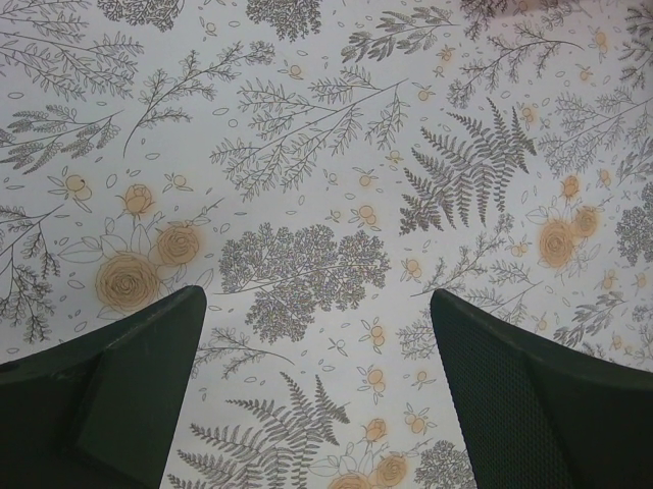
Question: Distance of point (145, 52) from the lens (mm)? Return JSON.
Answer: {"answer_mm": 264}

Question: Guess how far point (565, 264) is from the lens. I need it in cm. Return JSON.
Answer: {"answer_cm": 37.6}

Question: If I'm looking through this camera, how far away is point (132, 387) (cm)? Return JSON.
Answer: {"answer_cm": 9.4}

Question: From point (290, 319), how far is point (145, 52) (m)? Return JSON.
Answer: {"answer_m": 0.209}

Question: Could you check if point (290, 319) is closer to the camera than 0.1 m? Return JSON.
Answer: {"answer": false}

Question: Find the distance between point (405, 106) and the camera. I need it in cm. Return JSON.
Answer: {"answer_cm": 32.1}

